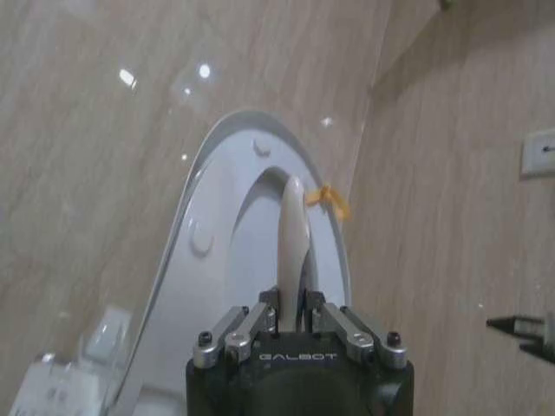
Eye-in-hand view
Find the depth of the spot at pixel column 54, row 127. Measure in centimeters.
58.2

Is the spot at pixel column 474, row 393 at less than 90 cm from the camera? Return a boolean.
true

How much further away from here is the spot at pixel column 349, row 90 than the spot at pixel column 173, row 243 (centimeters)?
80.2

